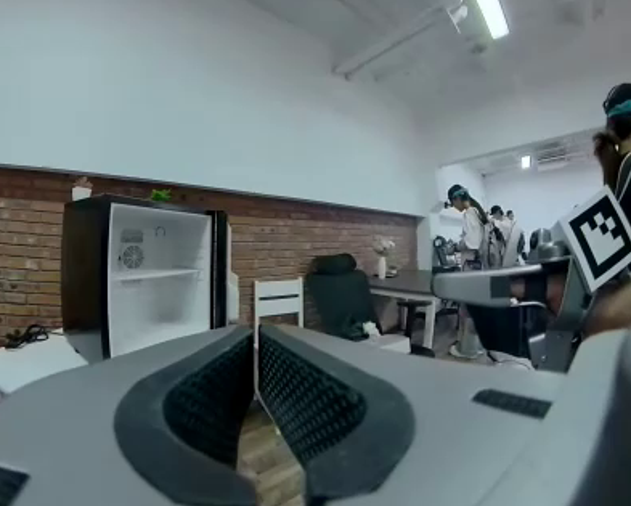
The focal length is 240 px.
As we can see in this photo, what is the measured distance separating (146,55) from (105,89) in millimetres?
346

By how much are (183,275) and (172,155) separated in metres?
0.70

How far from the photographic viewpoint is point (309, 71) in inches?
71.50

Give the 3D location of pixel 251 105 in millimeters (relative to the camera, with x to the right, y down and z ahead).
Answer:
(-399, -995, 1396)

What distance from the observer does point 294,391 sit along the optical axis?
88 mm

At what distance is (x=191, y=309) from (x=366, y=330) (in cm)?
120.8

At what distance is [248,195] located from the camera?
1.49m

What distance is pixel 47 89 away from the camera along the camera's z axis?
0.53m

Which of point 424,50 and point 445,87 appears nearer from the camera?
point 424,50

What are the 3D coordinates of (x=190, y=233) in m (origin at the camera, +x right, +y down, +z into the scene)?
(-0.454, -0.061, 0.805)

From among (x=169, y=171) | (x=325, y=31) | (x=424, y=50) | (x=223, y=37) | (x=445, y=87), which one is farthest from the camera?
(x=445, y=87)

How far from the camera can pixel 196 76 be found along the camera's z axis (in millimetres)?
1099

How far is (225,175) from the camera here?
4.244ft

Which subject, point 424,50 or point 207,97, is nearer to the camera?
point 207,97

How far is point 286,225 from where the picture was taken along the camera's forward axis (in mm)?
1783

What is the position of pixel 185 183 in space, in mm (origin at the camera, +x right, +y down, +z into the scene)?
(-690, -362, 1131)

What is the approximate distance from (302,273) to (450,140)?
9.883ft

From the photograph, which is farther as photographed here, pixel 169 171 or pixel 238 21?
pixel 238 21

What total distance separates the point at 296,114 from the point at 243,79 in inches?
19.76

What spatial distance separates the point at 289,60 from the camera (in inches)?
65.14

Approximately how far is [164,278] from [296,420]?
927mm

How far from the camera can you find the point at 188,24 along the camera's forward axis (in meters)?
1.00

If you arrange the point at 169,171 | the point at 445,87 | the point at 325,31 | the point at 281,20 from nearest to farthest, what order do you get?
the point at 169,171
the point at 281,20
the point at 325,31
the point at 445,87
